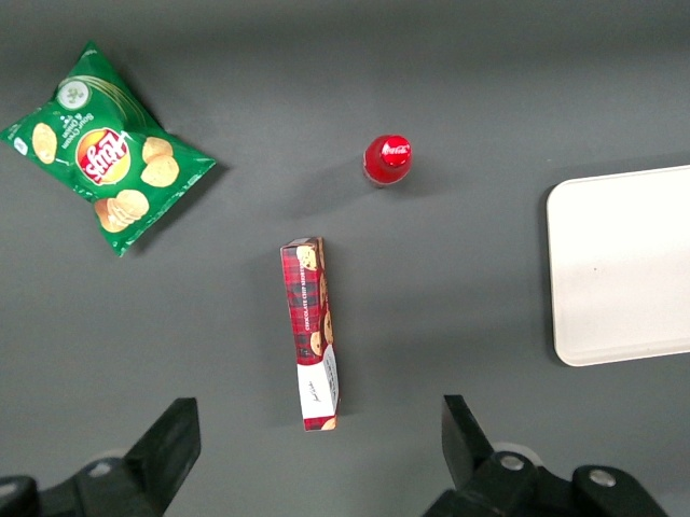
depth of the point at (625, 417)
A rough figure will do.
62 centimetres
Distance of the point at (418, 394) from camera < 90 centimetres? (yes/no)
yes
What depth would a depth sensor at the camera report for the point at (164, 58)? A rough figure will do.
54 centimetres
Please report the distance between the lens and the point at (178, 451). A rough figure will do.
13 centimetres
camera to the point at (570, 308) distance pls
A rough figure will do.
60 centimetres
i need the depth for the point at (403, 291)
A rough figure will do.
59 centimetres
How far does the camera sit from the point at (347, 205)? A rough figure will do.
57 centimetres
